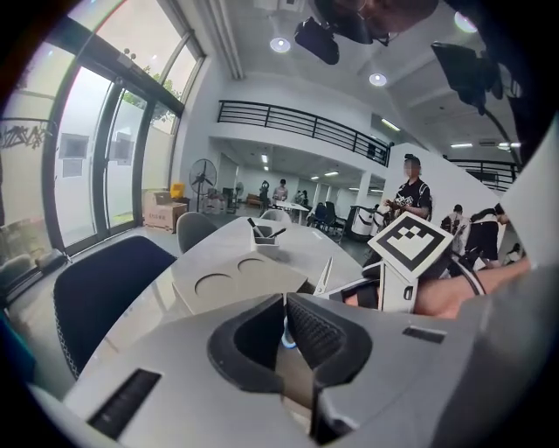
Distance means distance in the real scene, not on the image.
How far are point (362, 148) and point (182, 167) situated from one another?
5337mm

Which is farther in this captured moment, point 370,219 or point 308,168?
point 308,168

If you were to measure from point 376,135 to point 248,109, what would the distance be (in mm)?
5123

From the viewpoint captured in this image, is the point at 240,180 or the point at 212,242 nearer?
the point at 212,242

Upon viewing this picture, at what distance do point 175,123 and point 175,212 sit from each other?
2.21 meters

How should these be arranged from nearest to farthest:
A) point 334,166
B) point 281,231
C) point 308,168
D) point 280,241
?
point 281,231, point 280,241, point 334,166, point 308,168

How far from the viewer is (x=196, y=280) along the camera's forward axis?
0.22m

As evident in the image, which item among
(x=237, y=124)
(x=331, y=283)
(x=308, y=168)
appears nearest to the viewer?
(x=331, y=283)

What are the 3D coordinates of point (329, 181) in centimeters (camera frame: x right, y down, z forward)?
(220.9, -204.7, 568.3)

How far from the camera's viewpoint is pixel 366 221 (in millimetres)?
3420

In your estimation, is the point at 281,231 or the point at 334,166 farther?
the point at 334,166

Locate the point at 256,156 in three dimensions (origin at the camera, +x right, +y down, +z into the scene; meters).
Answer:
(-1.051, -2.920, 5.074)

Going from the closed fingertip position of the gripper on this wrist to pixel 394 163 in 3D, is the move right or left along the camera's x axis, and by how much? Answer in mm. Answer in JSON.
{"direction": "right", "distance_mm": 3709}

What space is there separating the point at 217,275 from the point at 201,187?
303.5cm

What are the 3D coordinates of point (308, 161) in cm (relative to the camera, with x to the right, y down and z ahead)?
(104.1, -247.8, 469.6)

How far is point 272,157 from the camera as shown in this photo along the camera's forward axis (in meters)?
4.91

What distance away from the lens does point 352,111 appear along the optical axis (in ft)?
10.70

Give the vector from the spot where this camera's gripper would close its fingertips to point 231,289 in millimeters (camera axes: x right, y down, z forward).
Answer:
(-104, 68, 122)

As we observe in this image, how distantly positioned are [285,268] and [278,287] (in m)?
0.07

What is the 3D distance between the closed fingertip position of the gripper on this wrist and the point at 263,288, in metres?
0.17

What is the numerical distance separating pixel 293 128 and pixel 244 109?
1.62 m

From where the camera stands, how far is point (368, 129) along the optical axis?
11.288ft

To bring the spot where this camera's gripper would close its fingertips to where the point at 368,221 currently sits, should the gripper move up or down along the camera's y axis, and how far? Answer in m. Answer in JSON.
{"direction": "up", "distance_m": 0.179}

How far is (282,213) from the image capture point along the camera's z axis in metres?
1.32

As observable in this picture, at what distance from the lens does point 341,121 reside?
3359 millimetres

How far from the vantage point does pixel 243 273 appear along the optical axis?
0.28 m

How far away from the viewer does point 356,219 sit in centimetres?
354.6
